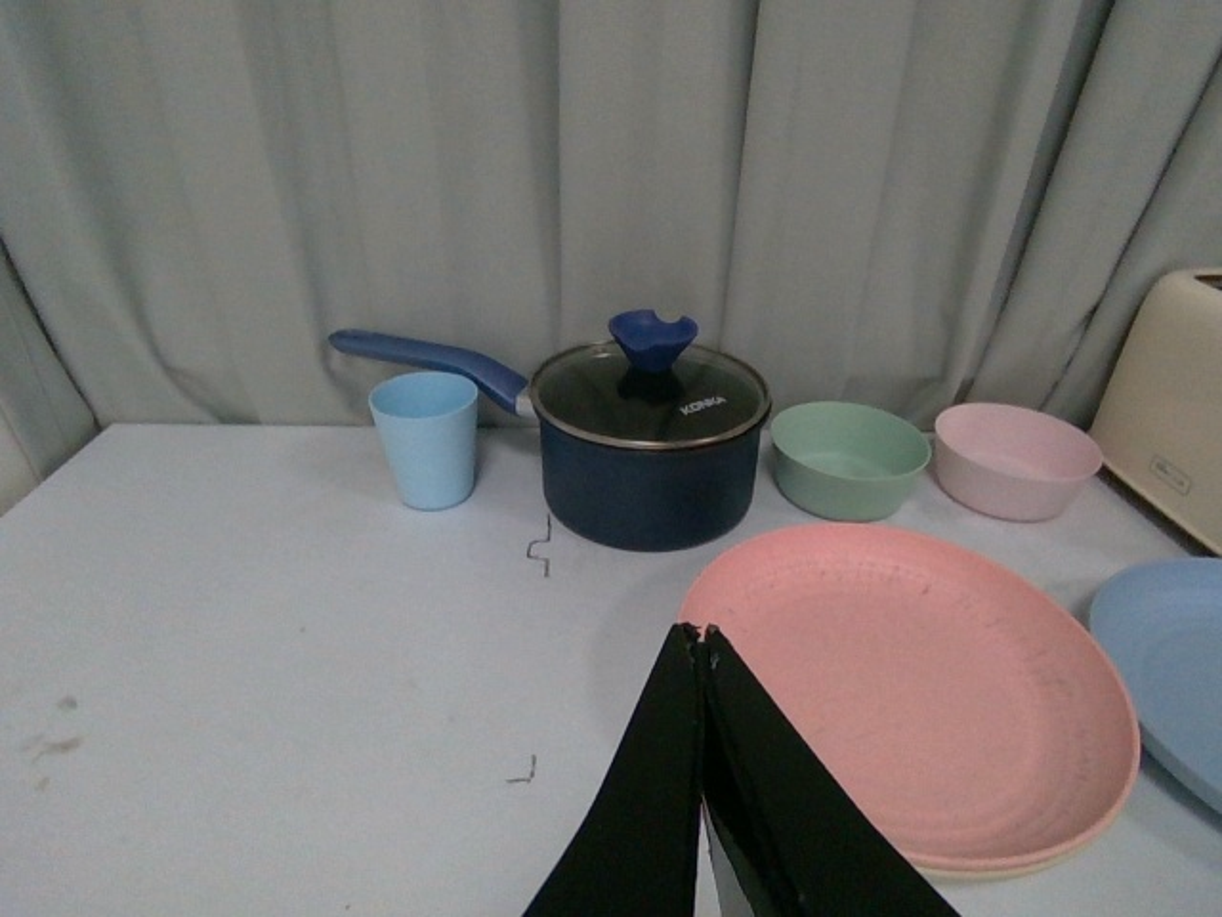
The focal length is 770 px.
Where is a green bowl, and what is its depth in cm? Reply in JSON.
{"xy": [850, 459], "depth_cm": 62.6}
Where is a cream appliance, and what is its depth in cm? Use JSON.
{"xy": [1156, 430], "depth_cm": 56.6}
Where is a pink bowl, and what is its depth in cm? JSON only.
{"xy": [1007, 486], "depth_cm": 55.2}
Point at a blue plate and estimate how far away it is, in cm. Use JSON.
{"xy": [1156, 616], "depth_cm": 46.8}
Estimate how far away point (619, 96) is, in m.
0.490
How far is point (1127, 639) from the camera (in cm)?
44.9
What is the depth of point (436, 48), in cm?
48.1
